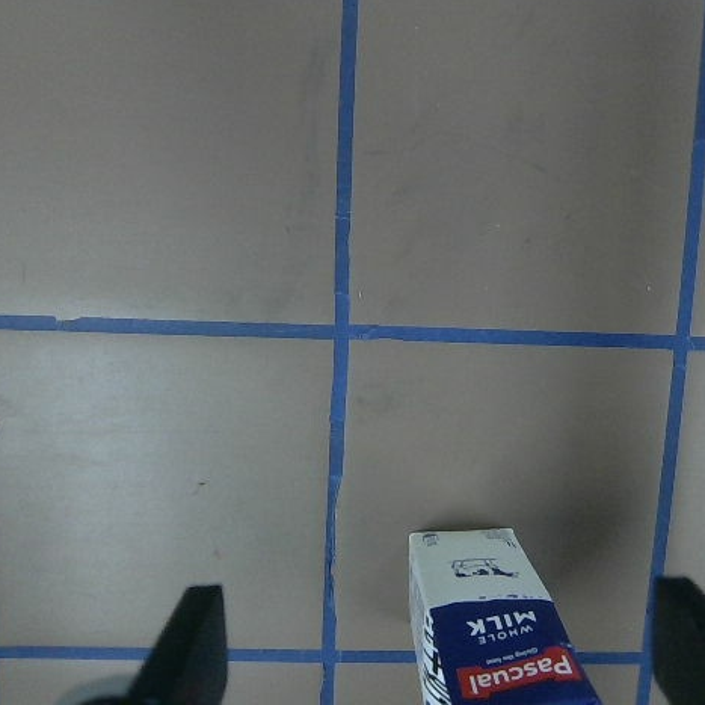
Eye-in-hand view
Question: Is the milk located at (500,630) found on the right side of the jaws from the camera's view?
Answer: yes

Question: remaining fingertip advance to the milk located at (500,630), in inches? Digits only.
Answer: 7.9

